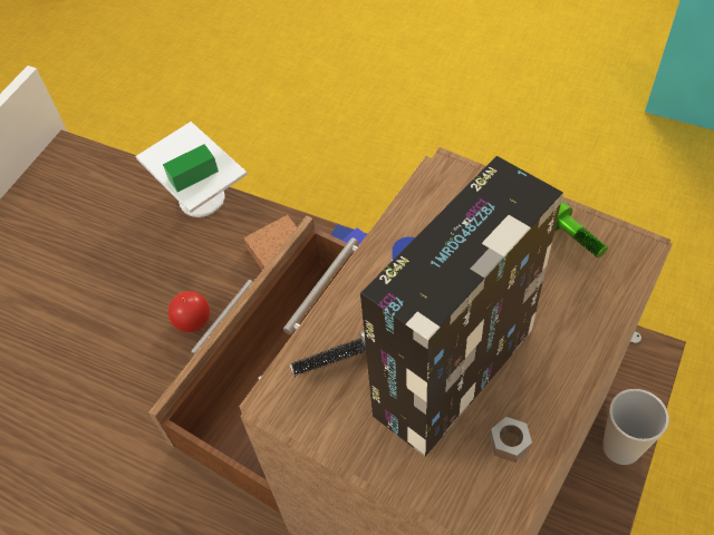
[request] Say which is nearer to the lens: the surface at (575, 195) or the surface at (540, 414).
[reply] surface at (540, 414)
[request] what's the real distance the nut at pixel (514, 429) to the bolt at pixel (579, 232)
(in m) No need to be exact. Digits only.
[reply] 0.23
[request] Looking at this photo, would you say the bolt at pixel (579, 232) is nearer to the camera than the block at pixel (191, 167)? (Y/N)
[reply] Y.
